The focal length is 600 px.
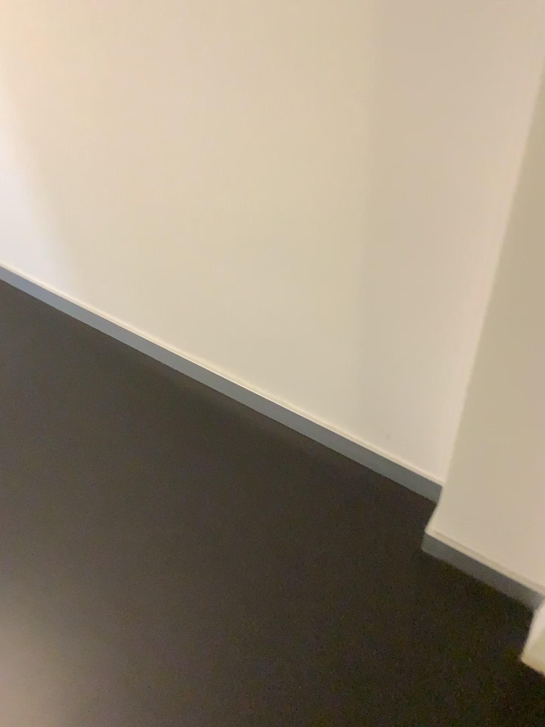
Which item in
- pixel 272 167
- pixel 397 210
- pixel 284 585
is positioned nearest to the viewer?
pixel 397 210

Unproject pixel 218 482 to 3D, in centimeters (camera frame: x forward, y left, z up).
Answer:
(154, 14, -31)

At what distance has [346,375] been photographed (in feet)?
4.43

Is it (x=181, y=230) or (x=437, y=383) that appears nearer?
(x=437, y=383)

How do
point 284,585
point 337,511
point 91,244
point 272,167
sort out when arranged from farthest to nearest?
point 91,244 → point 337,511 → point 284,585 → point 272,167

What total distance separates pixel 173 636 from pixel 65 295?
115 cm

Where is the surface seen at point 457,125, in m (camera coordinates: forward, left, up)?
(0.83, -0.25, 0.33)

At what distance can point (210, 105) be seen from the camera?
1.09 m

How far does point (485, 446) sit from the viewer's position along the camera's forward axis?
3.41 ft

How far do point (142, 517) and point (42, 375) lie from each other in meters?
0.63

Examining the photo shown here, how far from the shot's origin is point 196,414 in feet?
5.56

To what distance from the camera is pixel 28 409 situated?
1765mm

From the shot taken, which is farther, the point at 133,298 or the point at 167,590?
the point at 133,298

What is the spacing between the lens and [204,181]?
1229 mm

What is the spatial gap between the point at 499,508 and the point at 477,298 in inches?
16.3

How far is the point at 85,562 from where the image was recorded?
142 centimetres

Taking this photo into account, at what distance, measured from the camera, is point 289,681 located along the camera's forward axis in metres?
1.21

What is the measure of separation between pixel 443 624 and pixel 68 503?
94cm

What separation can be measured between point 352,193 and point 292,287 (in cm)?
30

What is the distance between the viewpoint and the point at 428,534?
1307 mm

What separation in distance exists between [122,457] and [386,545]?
2.38 ft

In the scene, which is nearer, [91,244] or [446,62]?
[446,62]

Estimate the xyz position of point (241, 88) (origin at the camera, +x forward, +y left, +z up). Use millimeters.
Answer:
(1019, 55, 463)
